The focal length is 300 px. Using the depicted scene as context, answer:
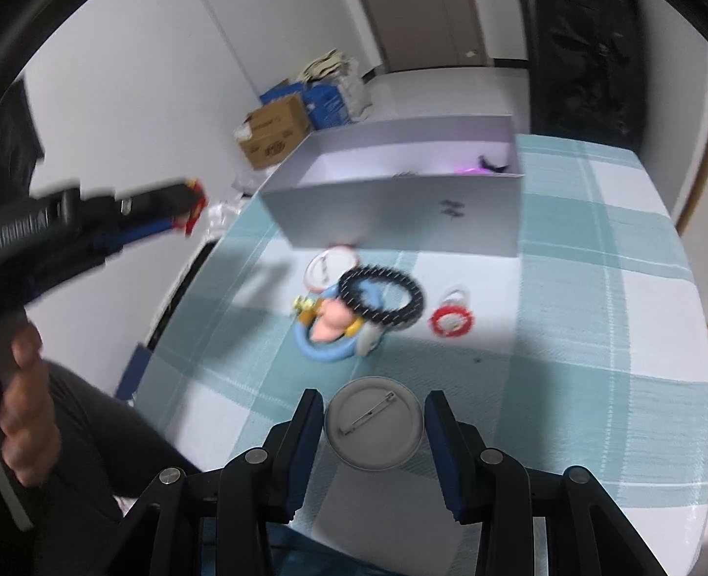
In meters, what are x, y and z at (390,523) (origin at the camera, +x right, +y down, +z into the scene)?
(0.016, 0.113, 0.113)

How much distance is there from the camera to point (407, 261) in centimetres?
21.3

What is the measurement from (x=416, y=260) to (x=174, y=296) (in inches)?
40.58

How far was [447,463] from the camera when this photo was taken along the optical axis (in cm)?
7.2

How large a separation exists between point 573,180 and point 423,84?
1935 mm

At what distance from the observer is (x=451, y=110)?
1.278 meters

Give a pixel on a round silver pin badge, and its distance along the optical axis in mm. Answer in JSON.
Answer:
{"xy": [374, 426], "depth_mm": 107}

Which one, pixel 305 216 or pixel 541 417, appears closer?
pixel 541 417

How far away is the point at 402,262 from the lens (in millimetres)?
214

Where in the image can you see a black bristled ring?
(382,293)

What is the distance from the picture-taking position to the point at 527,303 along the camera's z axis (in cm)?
16.1

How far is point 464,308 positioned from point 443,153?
157mm

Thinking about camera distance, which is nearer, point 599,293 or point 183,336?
point 599,293

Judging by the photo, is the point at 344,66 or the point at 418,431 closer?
the point at 418,431

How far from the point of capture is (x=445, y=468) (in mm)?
72

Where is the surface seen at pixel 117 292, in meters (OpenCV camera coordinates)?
(-0.792, -0.011, 0.779)

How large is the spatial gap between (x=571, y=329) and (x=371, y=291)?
131mm

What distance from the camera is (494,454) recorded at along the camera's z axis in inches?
2.62

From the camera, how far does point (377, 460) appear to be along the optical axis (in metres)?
0.100
